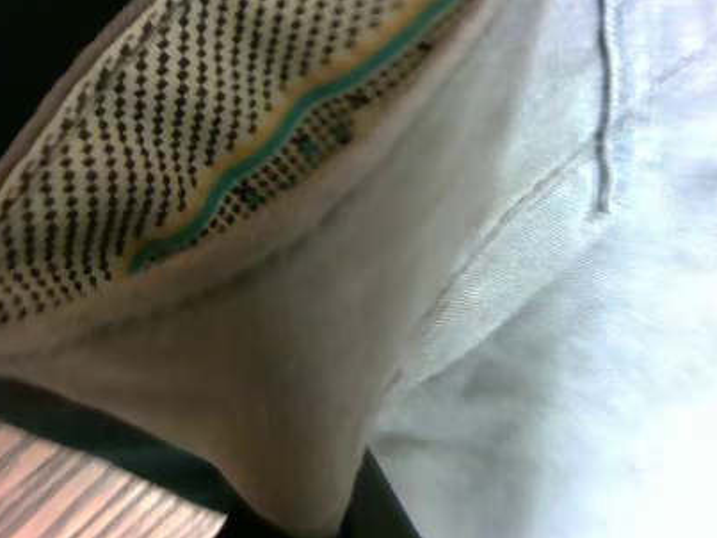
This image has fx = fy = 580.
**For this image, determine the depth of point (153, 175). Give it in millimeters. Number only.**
102

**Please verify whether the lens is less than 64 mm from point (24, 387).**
No.

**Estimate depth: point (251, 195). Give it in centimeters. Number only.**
11.0

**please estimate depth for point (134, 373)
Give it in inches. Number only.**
4.2

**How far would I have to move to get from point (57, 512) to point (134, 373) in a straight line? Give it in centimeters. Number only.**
4.0

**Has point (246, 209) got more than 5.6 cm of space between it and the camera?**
Yes.

